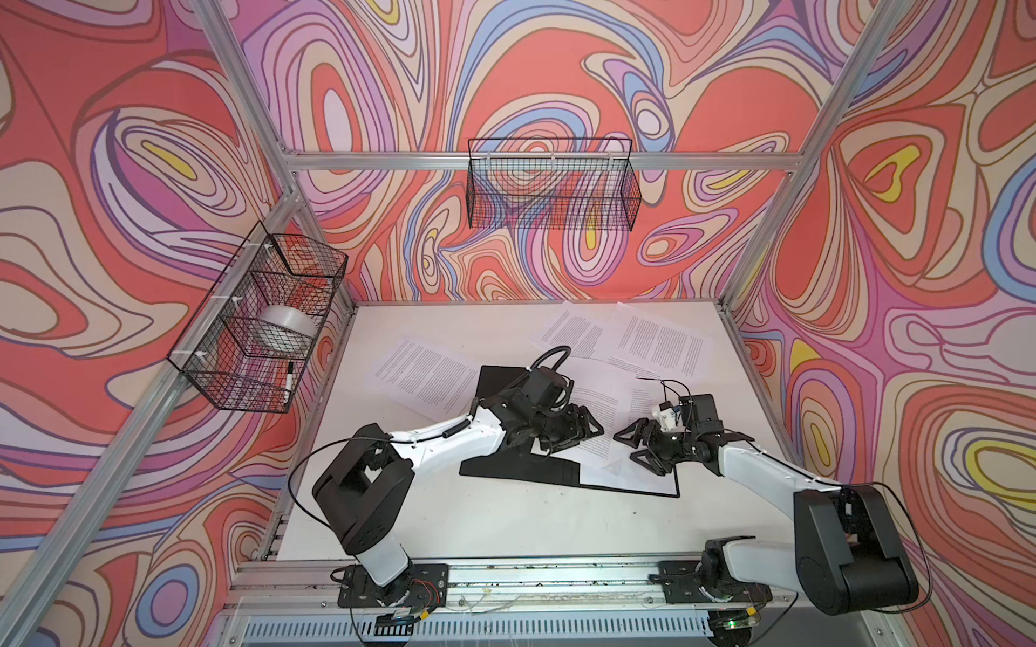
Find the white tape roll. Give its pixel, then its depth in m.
(281, 330), 0.713 m
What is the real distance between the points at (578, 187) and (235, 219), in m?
0.757
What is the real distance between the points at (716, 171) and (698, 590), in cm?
93.1
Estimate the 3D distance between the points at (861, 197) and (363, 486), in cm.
102.5
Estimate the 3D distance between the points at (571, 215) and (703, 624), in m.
0.939
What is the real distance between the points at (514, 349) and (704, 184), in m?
0.652
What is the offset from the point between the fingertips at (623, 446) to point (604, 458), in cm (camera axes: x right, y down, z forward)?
-4.1, 3.0, 0.8
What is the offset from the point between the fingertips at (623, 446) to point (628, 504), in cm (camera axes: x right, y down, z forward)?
0.2, 11.6, -3.6
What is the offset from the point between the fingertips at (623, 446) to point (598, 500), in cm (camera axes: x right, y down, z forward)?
-6.1, 11.1, -2.8
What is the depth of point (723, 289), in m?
1.260
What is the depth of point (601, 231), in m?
1.107
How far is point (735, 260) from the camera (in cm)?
118.0
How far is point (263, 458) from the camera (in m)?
0.859
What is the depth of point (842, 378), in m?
0.823
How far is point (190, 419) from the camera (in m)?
0.672
